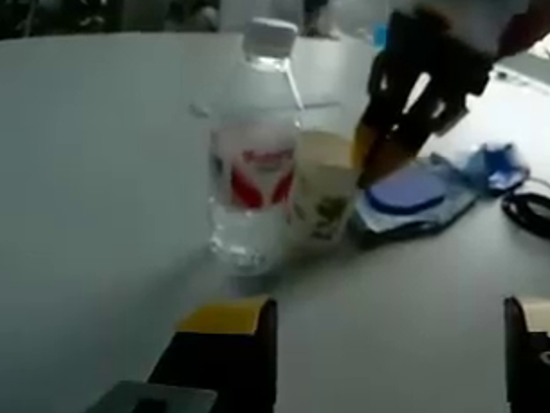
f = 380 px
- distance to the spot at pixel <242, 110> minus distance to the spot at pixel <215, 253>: -7.8 centimetres.
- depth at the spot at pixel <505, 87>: 116.3 centimetres.
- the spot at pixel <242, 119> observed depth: 22.7 centimetres.
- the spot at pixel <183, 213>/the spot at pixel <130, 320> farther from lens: The spot at pixel <183, 213>.
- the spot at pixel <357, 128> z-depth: 27.5 centimetres.
